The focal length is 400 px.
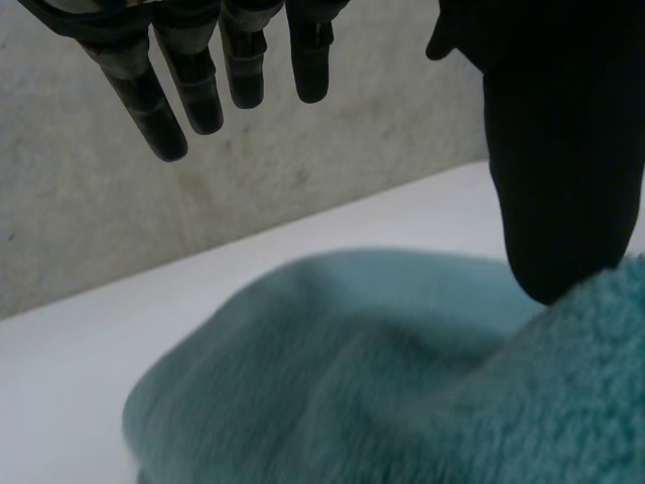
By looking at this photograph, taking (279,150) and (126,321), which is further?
(279,150)

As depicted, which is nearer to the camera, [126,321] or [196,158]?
[126,321]

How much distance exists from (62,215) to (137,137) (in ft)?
0.475

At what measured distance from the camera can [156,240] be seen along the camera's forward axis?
1.942 ft

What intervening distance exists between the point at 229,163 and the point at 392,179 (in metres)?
0.334

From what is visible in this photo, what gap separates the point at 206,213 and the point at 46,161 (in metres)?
0.216

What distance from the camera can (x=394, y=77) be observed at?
2.475ft

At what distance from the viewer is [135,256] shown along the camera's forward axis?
580mm

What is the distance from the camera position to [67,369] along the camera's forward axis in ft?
1.187

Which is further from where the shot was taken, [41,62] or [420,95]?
[420,95]

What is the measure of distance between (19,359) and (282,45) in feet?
1.817

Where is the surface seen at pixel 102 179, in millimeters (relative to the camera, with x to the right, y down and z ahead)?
(-305, -90, 543)

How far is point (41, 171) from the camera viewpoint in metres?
0.507

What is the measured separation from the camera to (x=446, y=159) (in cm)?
86.0

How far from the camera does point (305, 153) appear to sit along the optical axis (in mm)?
690

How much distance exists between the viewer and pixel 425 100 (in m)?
0.802

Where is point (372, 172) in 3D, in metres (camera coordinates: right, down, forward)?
(0.095, -0.140, 0.767)

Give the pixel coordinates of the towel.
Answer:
(383, 373)
